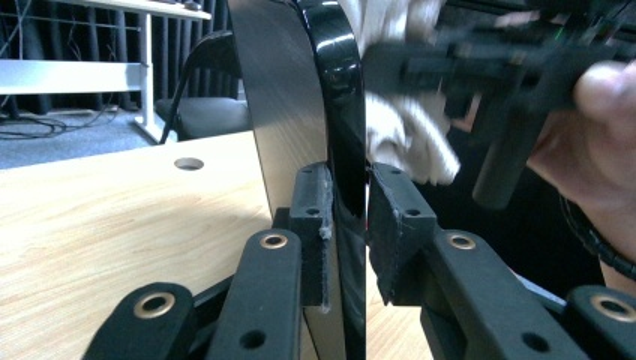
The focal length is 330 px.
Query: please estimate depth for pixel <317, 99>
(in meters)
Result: About 0.095 m.
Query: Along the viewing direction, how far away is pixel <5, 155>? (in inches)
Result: About 56.4 in.
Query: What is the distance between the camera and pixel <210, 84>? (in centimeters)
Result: Approximately 233.4 cm.
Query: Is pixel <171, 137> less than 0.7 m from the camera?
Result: No.
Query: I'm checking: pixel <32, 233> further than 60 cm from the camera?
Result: No.
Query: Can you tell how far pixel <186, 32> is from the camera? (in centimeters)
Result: I'd say 204.1 cm.
